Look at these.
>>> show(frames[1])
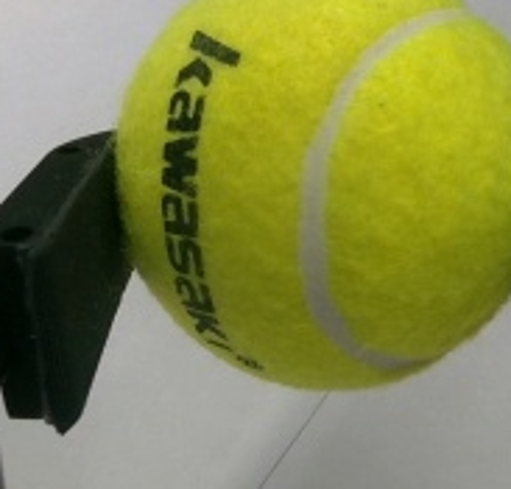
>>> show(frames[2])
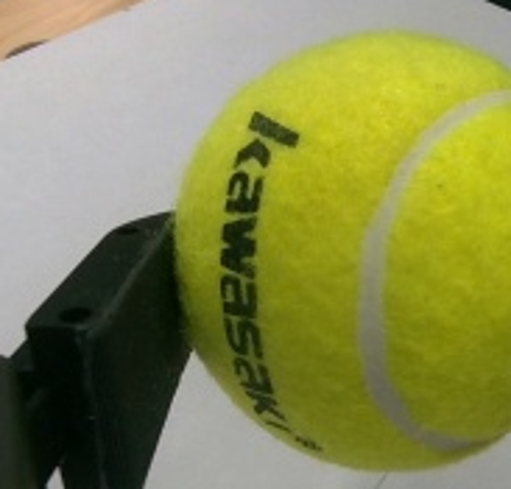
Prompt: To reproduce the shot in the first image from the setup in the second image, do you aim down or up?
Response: Down

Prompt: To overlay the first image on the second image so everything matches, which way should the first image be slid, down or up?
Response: Down

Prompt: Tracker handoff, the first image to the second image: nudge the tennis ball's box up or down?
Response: Down

